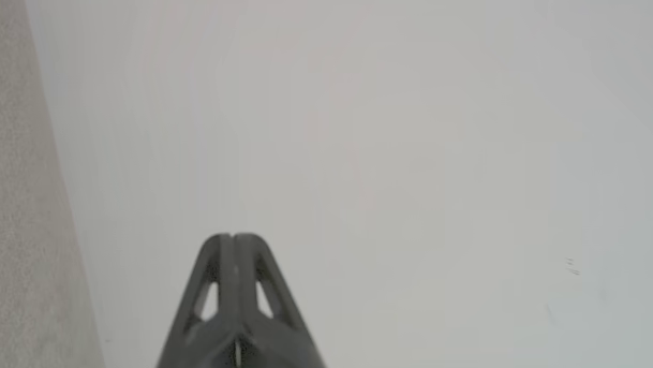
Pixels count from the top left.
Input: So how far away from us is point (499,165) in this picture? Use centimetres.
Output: Point (499,165) sits about 61.2 cm away.
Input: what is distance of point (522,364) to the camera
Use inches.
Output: I'd say 30.8 in.
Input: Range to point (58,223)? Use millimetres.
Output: Maybe 377 mm.
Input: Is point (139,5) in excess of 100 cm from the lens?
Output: nope
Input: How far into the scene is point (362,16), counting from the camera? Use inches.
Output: Roughly 20.7 in from the viewpoint.
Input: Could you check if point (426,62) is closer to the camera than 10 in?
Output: nope
